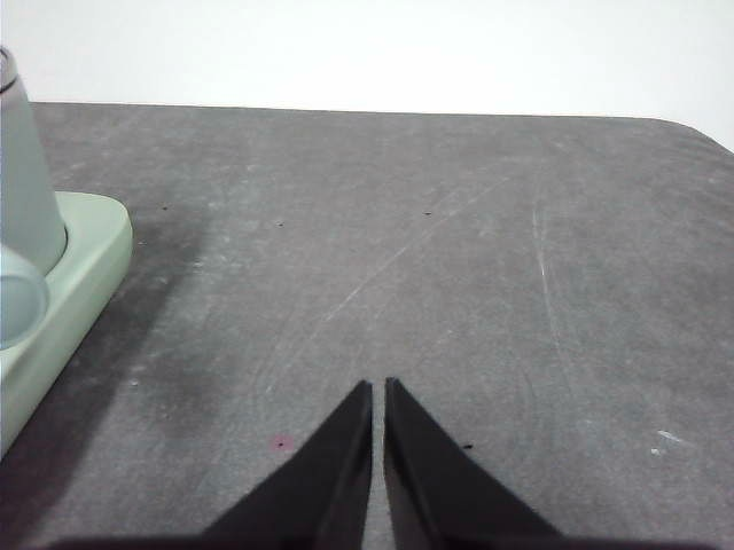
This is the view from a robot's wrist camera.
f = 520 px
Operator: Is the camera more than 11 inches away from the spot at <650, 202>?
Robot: yes
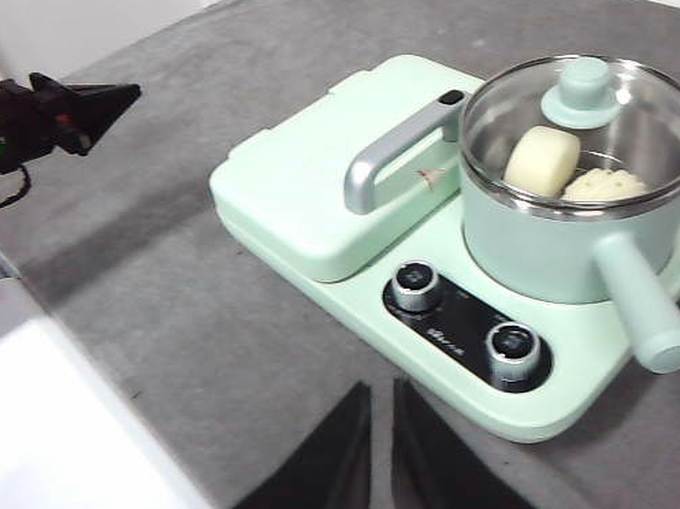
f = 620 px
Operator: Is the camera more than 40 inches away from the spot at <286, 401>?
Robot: no
